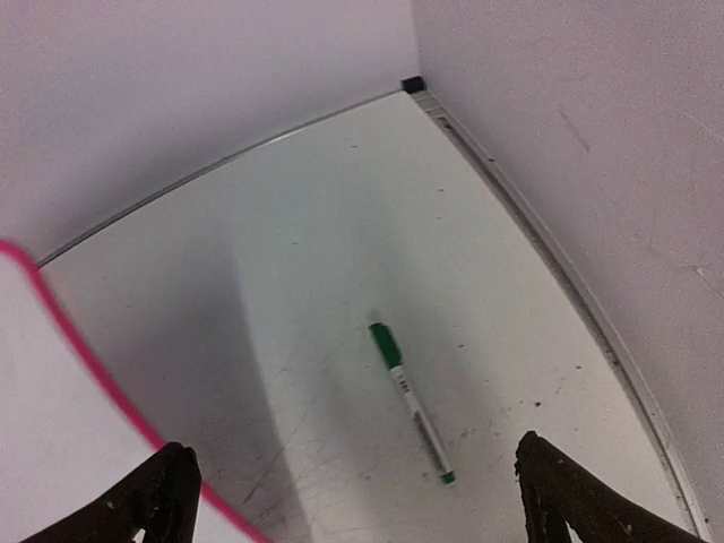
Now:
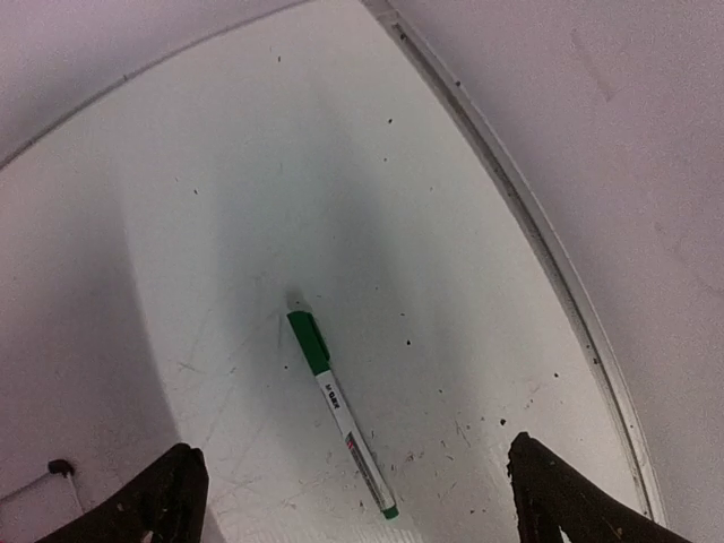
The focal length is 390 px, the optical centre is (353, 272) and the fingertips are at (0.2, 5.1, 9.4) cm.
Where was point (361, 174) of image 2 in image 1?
[421, 228]
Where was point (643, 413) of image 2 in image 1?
[661, 401]
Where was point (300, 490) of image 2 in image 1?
[374, 464]
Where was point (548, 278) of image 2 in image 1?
[568, 299]
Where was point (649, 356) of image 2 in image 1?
[661, 355]
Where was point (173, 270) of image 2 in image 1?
[275, 299]
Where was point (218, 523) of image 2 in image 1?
[300, 497]
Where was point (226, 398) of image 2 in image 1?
[318, 393]
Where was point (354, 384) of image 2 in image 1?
[420, 377]
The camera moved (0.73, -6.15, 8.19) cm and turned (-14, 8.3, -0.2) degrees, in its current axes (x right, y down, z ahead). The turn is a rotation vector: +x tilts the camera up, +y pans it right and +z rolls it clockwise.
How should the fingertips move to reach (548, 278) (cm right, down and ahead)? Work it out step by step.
Same point in image 1: (568, 299)
Lens distortion: noticeable, but triangulation still works here
Without the rotation = (568, 299) rotated by (14, -8.3, 0.2) degrees = (501, 205)
Disparity in y = 205 - 278 = -73 px
Pixels from centre = 205 - 272 = -67 px
Depth = (focal length * move down - pixels from centre * move ahead) / disparity = (390 * (-6.15) - (-67) * 8.19) / (-73) = (-2398.5 - (-548.73)) / (-73) = -1849.77 / (-73) = 25.3 cm
Right of the camera ≈ 13.7 cm
Down from the camera ≈ 0.4 cm
From the fingertips = (right, down, depth) - fingertips = (13.7, 0.4, 25.3) - (0.2, 5.1, 9.4) = (13.5, -4.7, 15.9) cm
If I closed now, would that point be between the fingertips? no
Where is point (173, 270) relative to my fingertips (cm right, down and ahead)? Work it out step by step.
Same point in image 1: (275, 299)
Lens distortion: small
Without the rotation = (275, 299) rotated by (14, -8.3, 0.2) degrees = (212, 202)
Disparity in y = 202 - 270 = -68 px
Pixels from centre = 202 - 272 = -70 px
Depth = (focal length * move down - pixels from centre * move ahead) / disparity = (390 * (-6.15) - (-70) * 8.19) / (-68) = (-2398.5 - (-573.3)) / (-68) = -1825.2 / (-68) = 26.8 cm
Right of the camera ≈ -13.4 cm
Down from the camera ≈ -0.1 cm
From the fingertips = (right, down, depth) - fingertips = (-13.4, -0.1, 26.8) - (0.2, 5.1, 9.4) = (-13.6, -5.2, 17.4) cm
If I closed now, would that point be between the fingertips? no
